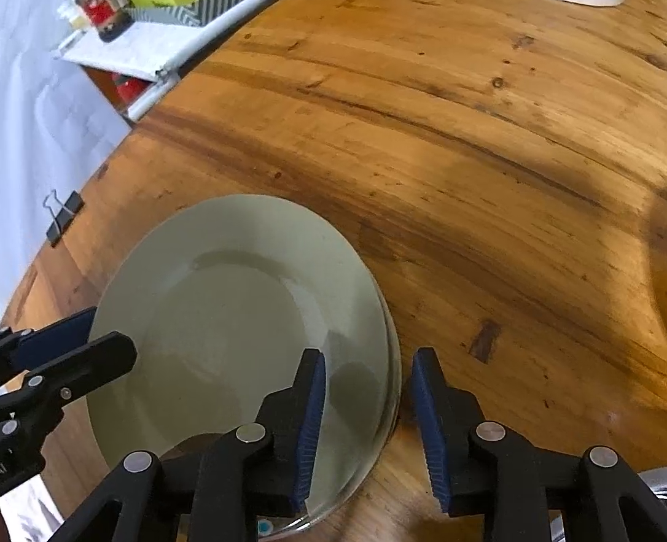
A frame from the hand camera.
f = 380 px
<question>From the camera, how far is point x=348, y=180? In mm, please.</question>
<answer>Somewhere near 203 millimetres.</answer>
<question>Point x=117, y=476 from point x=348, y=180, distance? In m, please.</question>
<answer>About 0.178 metres apart.</answer>
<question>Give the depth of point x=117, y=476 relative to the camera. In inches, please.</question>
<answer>Close to 2.4 inches.</answer>
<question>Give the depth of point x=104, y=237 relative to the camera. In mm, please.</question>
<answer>247 millimetres from the camera.</answer>
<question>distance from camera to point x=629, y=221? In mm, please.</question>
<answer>Roughly 148 millimetres from the viewpoint.</answer>
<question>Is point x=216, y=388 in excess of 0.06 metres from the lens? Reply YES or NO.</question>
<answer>YES.</answer>
